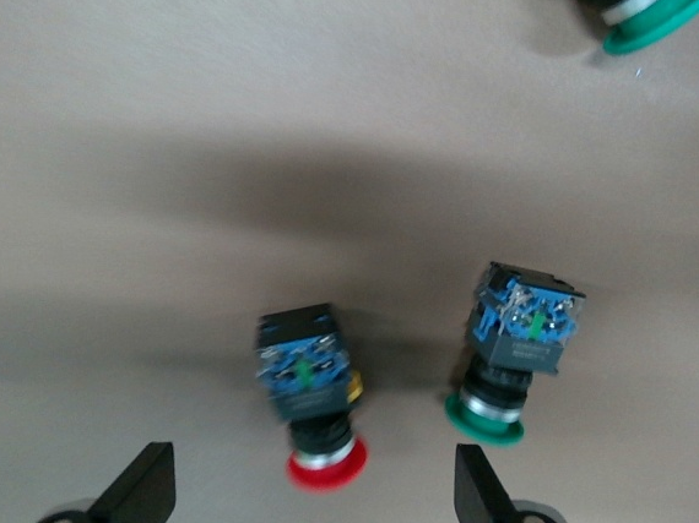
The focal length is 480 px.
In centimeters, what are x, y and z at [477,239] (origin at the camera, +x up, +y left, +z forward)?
(1.0, -5.7, 21.2)

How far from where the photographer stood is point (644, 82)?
19.7cm

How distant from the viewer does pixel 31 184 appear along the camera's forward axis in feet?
0.592

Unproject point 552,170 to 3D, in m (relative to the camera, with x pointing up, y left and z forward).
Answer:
(0.039, -0.087, 0.206)

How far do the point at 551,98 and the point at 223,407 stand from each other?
0.200 meters

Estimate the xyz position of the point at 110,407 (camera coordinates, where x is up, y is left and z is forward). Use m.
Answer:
(-0.068, 0.111, 0.218)

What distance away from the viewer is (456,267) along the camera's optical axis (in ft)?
0.707

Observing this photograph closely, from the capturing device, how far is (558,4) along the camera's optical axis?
0.183 metres

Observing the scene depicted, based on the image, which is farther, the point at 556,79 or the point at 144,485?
the point at 556,79

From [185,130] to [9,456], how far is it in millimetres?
178

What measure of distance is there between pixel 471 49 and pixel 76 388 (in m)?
0.223

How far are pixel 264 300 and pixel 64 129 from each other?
3.98 inches

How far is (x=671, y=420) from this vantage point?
0.873 feet

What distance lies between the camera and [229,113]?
18.1 centimetres

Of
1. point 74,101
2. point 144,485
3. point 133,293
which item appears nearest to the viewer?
point 144,485

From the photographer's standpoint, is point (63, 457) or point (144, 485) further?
point (63, 457)

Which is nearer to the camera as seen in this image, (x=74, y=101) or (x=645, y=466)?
(x=74, y=101)

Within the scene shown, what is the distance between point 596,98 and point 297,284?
14.7 cm

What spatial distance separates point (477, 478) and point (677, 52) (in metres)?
0.187

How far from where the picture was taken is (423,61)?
183mm

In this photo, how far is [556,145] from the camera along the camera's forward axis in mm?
202

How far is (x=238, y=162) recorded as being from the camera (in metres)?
0.187

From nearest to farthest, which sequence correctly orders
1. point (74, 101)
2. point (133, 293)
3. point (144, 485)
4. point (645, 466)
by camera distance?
point (144, 485), point (74, 101), point (133, 293), point (645, 466)
